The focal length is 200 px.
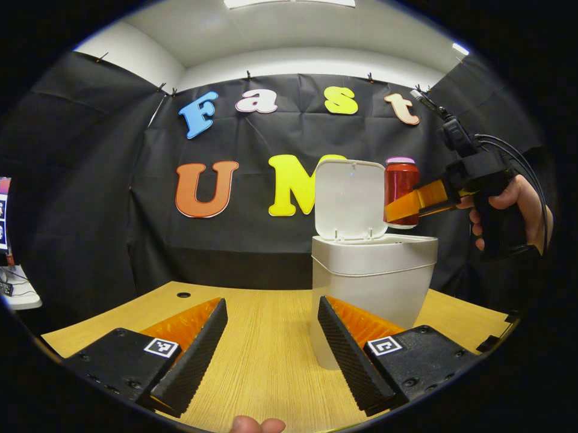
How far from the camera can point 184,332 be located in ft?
0.258

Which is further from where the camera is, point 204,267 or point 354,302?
point 204,267

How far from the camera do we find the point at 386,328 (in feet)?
0.283

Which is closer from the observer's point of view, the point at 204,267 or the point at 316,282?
the point at 316,282

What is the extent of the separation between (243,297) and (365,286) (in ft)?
1.681

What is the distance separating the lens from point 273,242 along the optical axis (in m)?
0.742

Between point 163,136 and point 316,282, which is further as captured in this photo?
point 163,136

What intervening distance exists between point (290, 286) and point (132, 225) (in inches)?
30.37

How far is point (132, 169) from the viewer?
66.2 cm

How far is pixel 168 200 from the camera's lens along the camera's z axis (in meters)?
0.733

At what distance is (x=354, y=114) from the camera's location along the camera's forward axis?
0.822 metres

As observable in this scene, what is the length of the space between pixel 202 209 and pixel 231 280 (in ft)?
1.174

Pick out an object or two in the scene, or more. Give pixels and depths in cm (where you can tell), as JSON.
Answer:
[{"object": "white desktop bin", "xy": [368, 282], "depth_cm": 21.4}, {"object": "wooden table", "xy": [259, 349], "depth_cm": 31.5}, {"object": "red pop can", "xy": [401, 186]}]

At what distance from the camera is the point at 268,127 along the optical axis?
804 mm

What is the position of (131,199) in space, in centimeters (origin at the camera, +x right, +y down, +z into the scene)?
(-72.3, -9.7, 66.7)

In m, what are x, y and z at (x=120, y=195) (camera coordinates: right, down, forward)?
(-0.737, -0.115, 0.602)

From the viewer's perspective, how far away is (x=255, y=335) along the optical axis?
371 millimetres

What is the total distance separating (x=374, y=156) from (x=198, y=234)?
88.2cm
